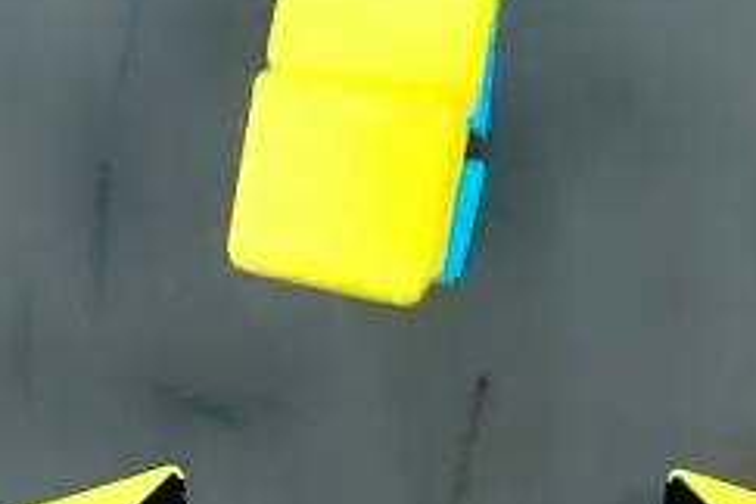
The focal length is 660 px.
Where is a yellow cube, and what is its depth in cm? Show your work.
Position in the image: (346, 166)
Edge pixels: (239, 167), (454, 206)
Apparent span = sqrt((454 - 239)**2 + (206 - 167)**2) = 219 px
Physical span ~ 3.3 cm
Distance from the camera = focal length * physical span / apparent span = 660 * 3.3 / 219 = 9.9 cm
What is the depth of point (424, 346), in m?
0.18
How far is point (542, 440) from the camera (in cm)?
18.1
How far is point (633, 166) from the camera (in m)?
0.17
